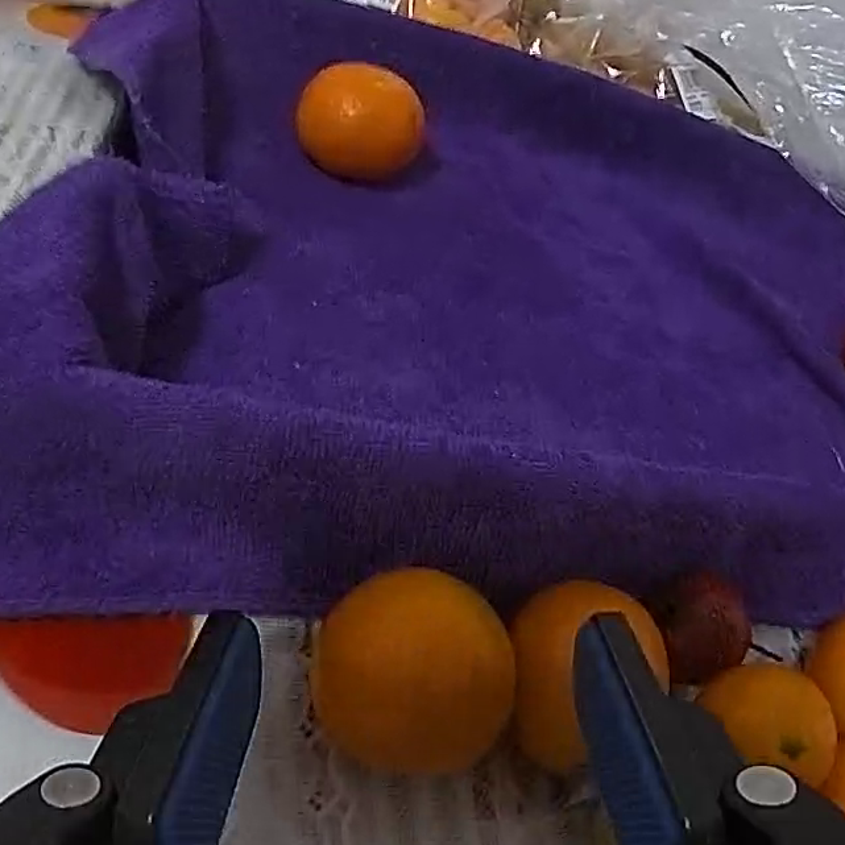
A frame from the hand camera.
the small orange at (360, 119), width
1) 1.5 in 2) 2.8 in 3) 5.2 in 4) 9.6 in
1) 1.5 in
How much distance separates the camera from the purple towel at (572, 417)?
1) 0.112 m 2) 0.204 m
2) 0.204 m
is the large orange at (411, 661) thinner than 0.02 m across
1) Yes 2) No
2) No
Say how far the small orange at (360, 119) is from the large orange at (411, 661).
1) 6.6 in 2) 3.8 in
1) 6.6 in
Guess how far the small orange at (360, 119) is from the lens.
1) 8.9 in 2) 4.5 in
1) 8.9 in
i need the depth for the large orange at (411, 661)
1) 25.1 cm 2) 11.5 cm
2) 11.5 cm
